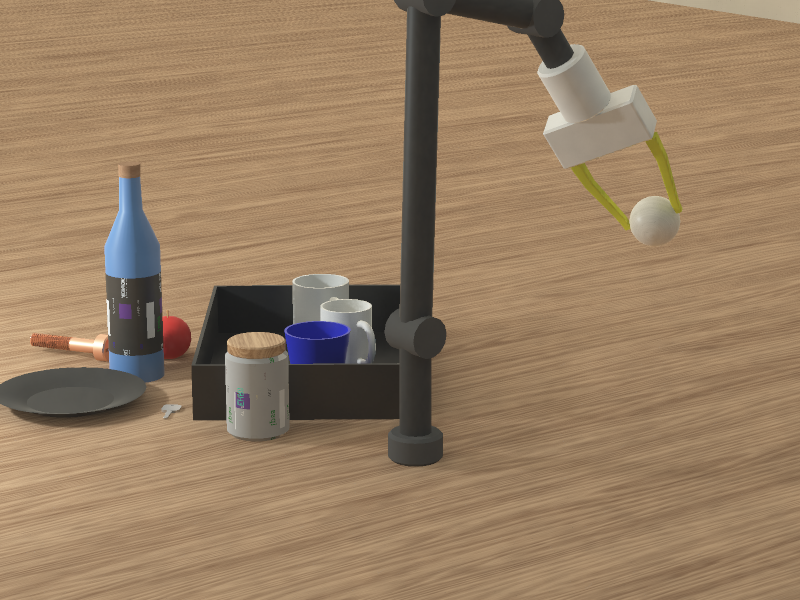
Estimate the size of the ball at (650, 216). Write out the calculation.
Physical size ≈ 6.4 cm
Edge pixels: (640, 201), (667, 241)
Size in the image = √((667 − 640)² + (241 − 201)²) = 48 px
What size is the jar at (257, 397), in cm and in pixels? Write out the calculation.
Physical size ≈ 13.7 cm
Edge pixels: (256, 332), (258, 440)
Size in the image = √((258 − 256)² + (440 − 332)²) = 108 px
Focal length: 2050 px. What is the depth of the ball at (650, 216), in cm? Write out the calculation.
Distance = focal length × physical size ÷ size in the image = 2050 × 6.4 ÷ 48 = 273.3 cm
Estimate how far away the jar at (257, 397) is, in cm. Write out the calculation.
Distance = focal length × physical size ÷ size in the image = 2050 × 13.7 ÷ 108 = 260.0 cm
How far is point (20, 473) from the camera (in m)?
2.48
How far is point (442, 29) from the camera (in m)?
6.20
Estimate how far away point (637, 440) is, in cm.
259.6
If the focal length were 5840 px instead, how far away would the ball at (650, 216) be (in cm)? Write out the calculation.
Distance = focal length × physical size ÷ size in the image = 5840 × 6.4 ÷ 48 = 778.7 cm
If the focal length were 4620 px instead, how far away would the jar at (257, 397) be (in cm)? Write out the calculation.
Distance = focal length × physical size ÷ size in the image = 4620 × 13.7 ÷ 108 = 586.1 cm
